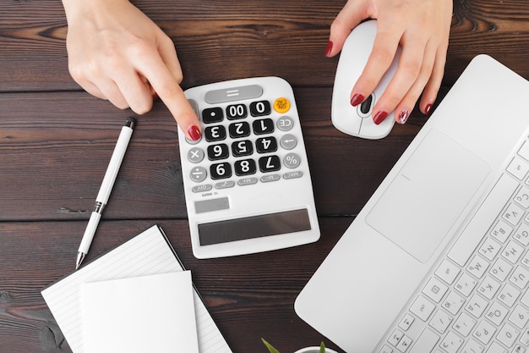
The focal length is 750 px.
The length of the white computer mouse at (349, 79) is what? Around 10.2 cm
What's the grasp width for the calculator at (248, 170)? Around 10.9 cm
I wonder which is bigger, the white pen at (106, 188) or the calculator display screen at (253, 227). The white pen
